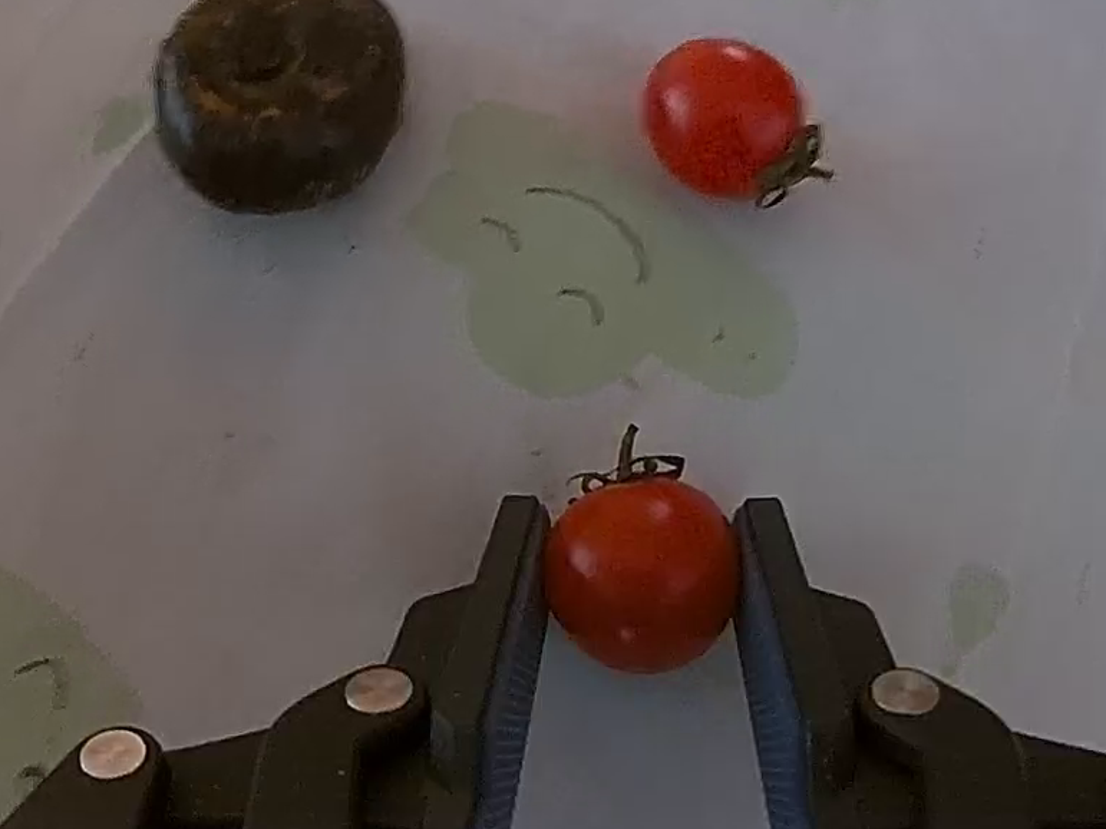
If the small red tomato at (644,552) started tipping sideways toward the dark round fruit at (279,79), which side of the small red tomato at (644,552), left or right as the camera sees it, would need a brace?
Left.
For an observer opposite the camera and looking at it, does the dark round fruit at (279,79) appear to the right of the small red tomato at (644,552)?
Yes.
